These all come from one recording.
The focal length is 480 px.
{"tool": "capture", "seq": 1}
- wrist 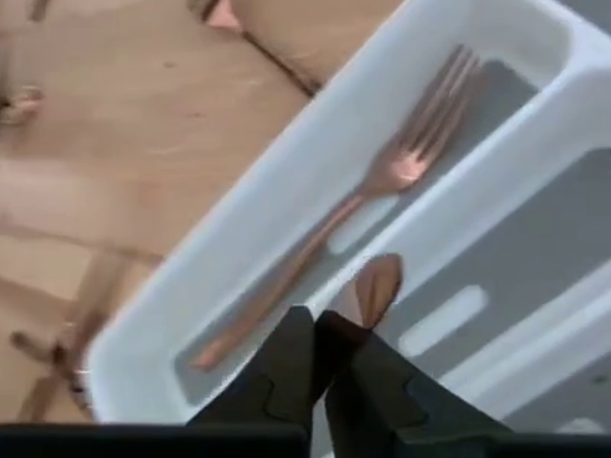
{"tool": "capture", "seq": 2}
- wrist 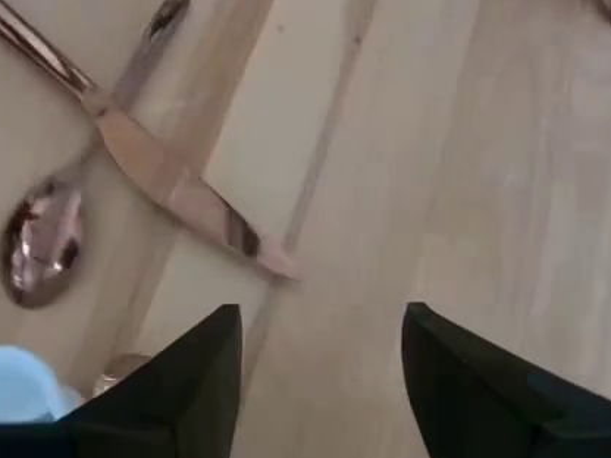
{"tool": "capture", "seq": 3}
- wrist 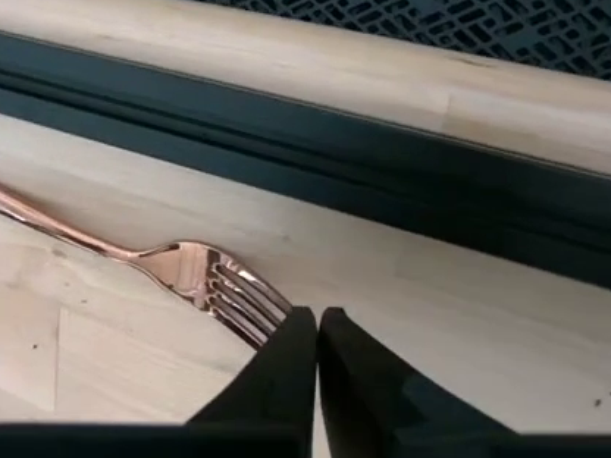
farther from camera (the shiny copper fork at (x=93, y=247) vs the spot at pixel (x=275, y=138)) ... The shiny copper fork at (x=93, y=247).
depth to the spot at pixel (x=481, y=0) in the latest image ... 120 millimetres.
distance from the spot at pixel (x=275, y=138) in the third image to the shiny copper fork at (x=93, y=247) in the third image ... 76 millimetres.
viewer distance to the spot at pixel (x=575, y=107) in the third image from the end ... 177 millimetres.
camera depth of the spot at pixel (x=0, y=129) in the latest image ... 144 millimetres.
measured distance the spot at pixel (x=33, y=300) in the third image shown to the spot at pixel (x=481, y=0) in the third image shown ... 165 millimetres.
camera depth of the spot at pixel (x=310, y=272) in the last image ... 129 millimetres.
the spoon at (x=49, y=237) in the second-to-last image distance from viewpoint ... 185 millimetres.
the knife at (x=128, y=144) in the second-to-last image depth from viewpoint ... 203 millimetres.
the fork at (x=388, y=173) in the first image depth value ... 218 millimetres.
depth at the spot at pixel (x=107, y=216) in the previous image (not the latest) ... 193 millimetres.
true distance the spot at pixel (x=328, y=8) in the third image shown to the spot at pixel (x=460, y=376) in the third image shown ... 103 millimetres.
